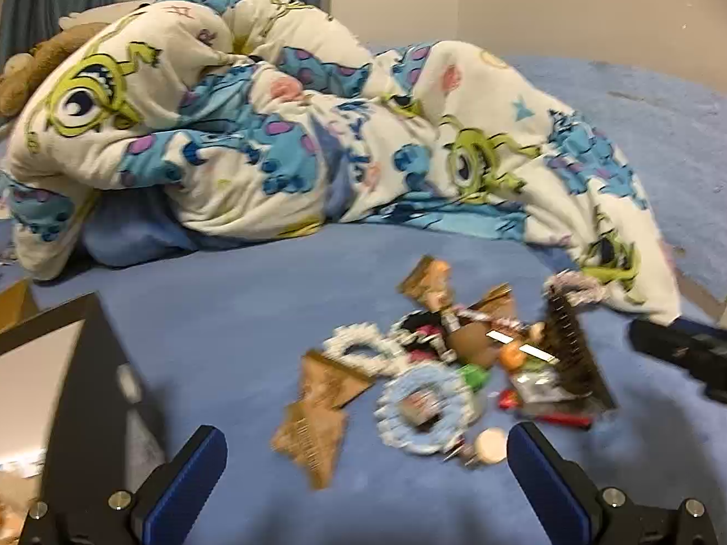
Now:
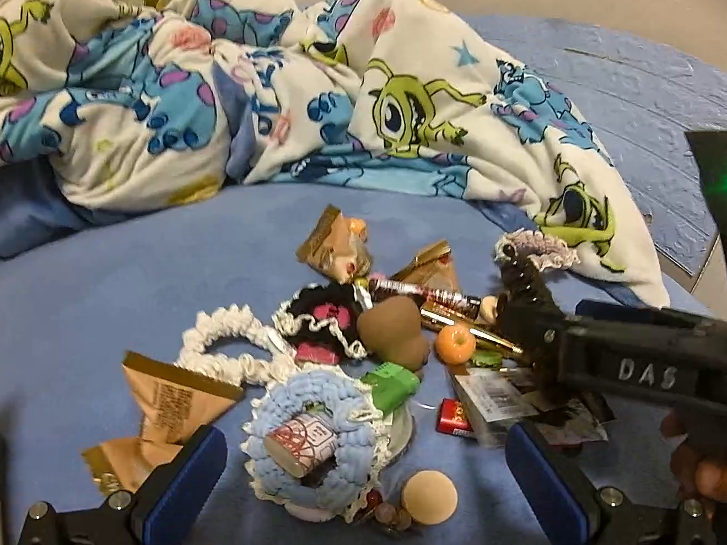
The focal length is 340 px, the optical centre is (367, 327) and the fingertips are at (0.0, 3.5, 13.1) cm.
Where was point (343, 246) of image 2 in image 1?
[435, 284]
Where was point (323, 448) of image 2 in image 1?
[434, 408]
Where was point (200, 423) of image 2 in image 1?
[348, 398]
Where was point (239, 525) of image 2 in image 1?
[375, 458]
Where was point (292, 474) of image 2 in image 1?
[413, 424]
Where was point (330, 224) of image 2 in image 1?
[425, 268]
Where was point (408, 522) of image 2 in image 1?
[480, 456]
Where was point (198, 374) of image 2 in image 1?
[349, 366]
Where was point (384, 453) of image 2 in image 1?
[469, 411]
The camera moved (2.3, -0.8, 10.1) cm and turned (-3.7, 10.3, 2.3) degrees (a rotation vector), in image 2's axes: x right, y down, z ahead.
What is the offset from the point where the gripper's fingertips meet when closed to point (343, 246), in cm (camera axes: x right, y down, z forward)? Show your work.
Match in image 1: (435, 284)
Lens distortion: too large to triangulate
Estimated depth: about 23.8 cm
Right of the camera = (x - centre x) * depth / focal length = (343 - 367) * 23.8 / 340 = -1.7 cm
Down from the camera = (y - centre y) * depth / focal length = (246 - 327) * 23.8 / 340 = -5.7 cm
From the fingertips = (right, down, depth) - fingertips = (-1.7, -5.7, 23.8) - (0.0, 3.5, 13.1) = (-1.7, -9.2, 10.7) cm
If I closed now, would that point be between the fingertips? no
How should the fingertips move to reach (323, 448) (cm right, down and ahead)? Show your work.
Match in image 1: (434, 408)
Lens distortion: small
Without the rotation = (434, 408) rotated by (3.7, -10.3, -2.3) degrees = (374, 382)
Parallax in y = 382 - 448 = -66 px
Pixels from centre = 382 - 327 = 55 px
Depth = (focal length * move down - pixels from centre * move ahead) / parallax = (340 * (-0.8) - 55 * 10.1) / (-66) = (-272 - 555.5) / (-66) = -827.5 / (-66) = 12.5 cm
Right of the camera: about -1.7 cm
Down from the camera: about 4.7 cm
From the fingertips = (right, down, depth) - fingertips = (-1.7, 4.7, 12.5) - (0.0, 3.5, 13.1) = (-1.7, 1.2, -0.6) cm
If I closed now, would that point be between the fingertips? maybe
